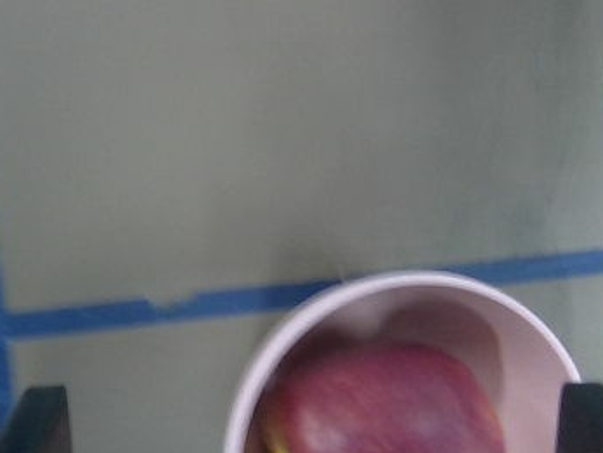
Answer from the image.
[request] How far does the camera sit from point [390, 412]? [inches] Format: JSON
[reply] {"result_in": 9.6}
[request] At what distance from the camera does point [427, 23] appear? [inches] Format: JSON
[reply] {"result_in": 11.6}
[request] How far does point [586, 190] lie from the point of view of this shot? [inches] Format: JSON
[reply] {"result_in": 12.4}
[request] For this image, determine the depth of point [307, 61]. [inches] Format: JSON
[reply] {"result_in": 11.3}
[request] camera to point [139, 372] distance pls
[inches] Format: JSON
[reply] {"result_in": 11.1}
